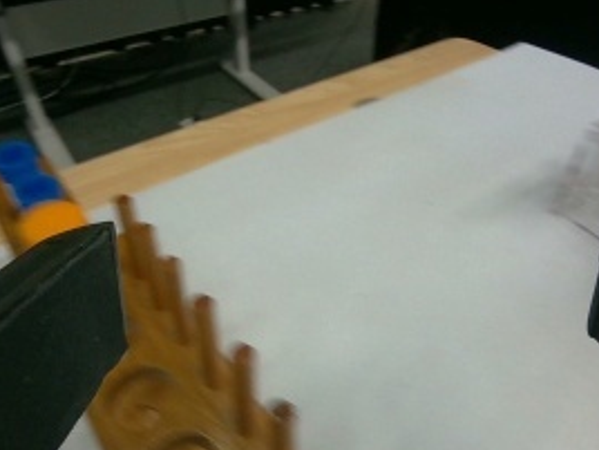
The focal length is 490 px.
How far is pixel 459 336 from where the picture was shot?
0.925 feet

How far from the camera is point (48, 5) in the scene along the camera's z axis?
1.430 m

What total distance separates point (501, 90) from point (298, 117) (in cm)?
22.1

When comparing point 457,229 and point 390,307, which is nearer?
point 390,307

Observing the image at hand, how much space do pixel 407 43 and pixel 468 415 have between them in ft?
4.881

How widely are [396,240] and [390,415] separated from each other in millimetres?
131

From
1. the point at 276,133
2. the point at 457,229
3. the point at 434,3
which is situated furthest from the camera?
the point at 434,3

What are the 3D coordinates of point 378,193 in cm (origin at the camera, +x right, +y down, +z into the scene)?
(6.3, -2.5, 38.3)

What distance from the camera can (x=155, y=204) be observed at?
0.370m

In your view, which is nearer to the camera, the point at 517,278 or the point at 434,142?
the point at 517,278

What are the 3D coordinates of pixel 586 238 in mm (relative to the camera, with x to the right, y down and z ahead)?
(208, 10, 344)

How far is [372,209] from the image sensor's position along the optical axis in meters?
0.369

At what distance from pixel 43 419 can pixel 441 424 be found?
0.715 ft

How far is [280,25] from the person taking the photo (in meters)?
2.353

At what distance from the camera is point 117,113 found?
1.717 metres

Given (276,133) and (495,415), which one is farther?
(276,133)

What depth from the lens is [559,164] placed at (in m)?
0.414

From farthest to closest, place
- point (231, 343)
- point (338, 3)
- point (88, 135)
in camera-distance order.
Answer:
point (338, 3)
point (88, 135)
point (231, 343)

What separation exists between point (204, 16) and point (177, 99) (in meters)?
0.306

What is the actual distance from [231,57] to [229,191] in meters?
1.787

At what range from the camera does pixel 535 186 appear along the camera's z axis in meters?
0.391

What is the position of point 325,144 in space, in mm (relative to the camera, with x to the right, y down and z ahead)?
(23, -72, 436)

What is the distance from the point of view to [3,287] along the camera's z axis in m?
0.067
